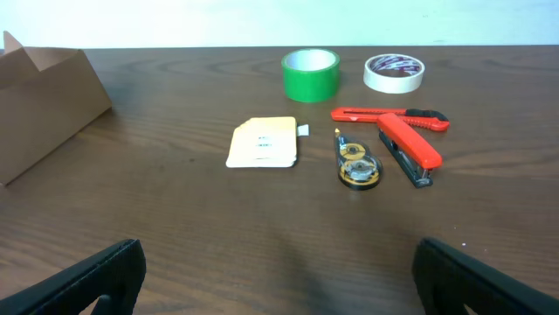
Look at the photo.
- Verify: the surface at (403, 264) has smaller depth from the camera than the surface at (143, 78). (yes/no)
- yes
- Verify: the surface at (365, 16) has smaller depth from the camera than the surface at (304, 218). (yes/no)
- no
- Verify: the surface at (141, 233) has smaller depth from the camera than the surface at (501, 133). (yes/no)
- yes
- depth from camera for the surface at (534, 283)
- approx. 0.215 metres
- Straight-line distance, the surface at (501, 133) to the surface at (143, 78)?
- approx. 0.593 metres
